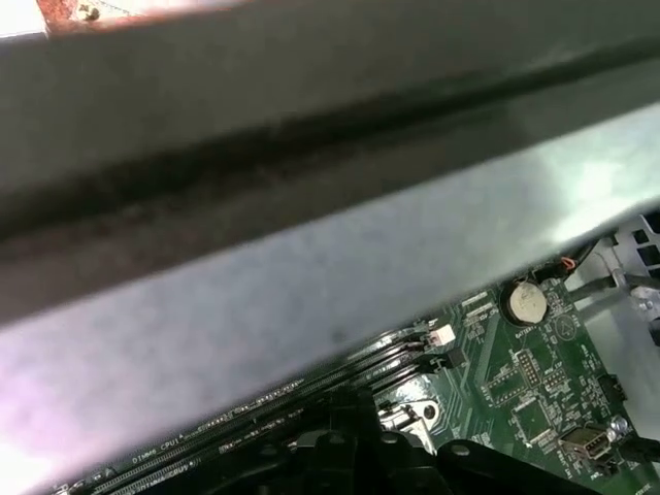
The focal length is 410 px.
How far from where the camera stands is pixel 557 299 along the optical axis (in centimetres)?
20.3

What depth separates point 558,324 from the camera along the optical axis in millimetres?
200

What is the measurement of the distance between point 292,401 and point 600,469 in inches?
5.72

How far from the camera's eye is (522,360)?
19.0 centimetres

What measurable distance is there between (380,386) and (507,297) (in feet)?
0.245

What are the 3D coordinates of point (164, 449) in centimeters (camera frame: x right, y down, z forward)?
(-5.9, 7.1, 14.5)

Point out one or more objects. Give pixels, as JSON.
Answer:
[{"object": "grey metal case wall", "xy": [310, 259]}]

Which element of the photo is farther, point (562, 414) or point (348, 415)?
point (562, 414)

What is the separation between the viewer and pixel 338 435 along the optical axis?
0.107 metres

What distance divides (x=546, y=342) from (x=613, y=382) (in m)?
0.038

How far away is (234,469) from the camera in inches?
3.66

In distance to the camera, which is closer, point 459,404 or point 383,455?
point 383,455

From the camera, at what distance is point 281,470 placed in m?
0.096

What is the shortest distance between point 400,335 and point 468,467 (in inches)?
3.16

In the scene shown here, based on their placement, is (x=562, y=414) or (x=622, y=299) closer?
(x=562, y=414)

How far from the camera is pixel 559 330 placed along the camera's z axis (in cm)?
19.9

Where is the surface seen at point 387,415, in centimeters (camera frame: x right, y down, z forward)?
(2.4, 6.6, 16.6)

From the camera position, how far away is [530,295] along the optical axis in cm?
19.2
